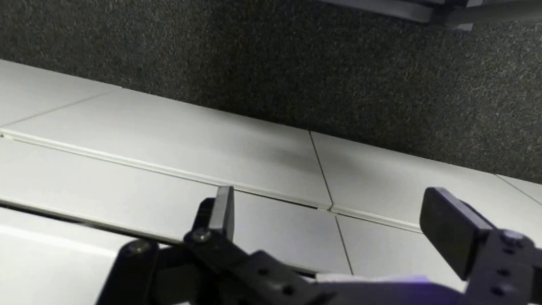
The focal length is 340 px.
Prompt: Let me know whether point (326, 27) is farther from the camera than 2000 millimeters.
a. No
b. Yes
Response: a

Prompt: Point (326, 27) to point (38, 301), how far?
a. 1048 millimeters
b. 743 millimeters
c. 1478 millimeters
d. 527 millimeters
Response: a

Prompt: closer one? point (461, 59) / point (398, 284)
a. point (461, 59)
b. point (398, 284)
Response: b

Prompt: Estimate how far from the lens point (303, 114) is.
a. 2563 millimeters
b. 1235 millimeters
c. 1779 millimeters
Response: b

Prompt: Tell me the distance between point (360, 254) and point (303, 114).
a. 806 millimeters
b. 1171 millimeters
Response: a

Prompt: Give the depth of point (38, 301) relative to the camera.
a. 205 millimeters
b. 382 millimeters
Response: b

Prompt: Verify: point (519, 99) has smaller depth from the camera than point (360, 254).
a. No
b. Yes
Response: a

